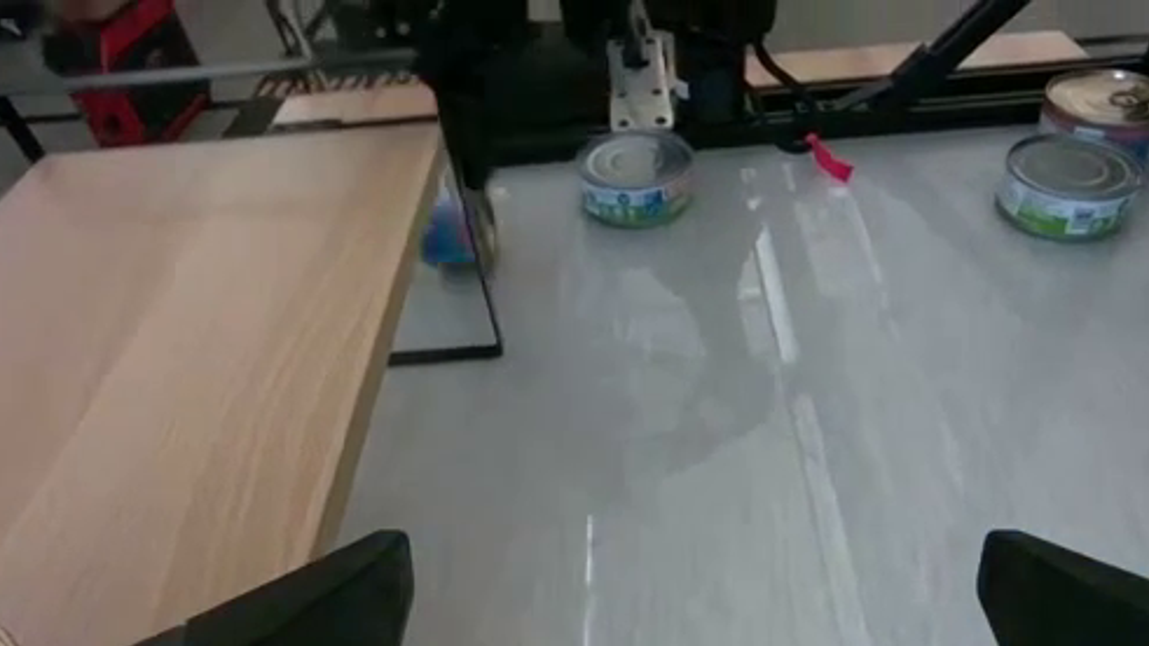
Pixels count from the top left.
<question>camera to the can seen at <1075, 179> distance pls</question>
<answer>About 19.7 in</answer>
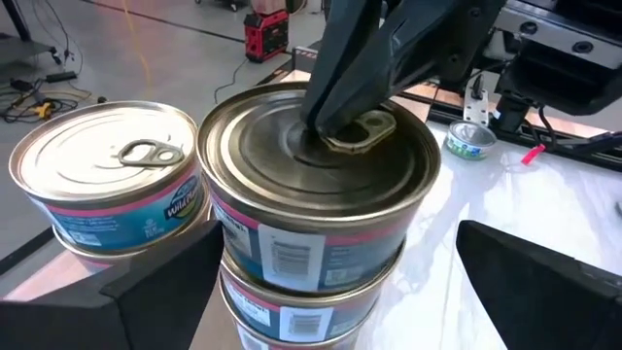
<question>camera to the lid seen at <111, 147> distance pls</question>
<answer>About 6.4 in</answer>
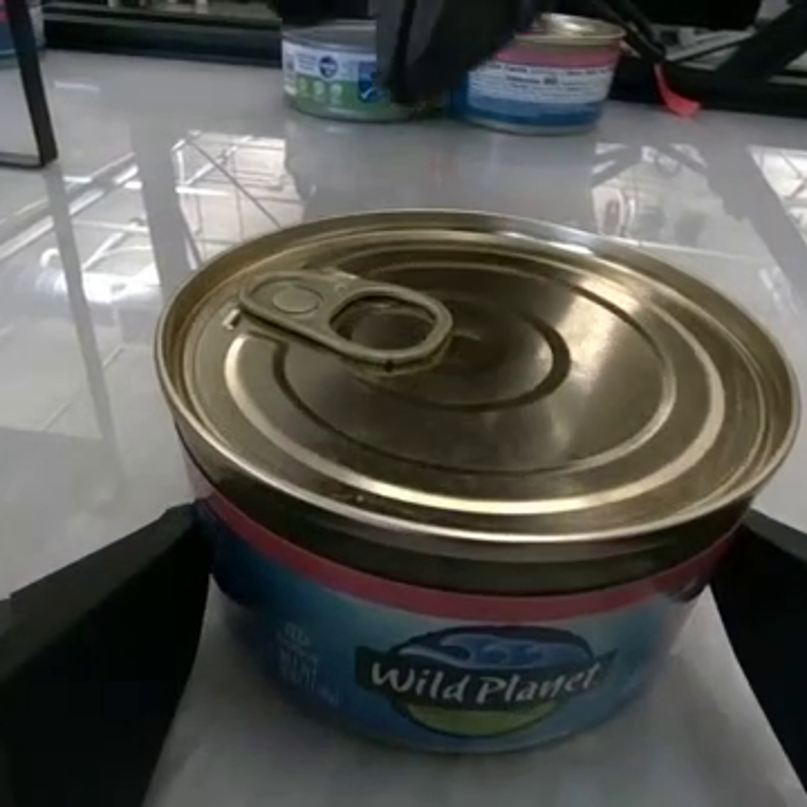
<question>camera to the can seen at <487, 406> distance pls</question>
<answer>About 3.7 in</answer>
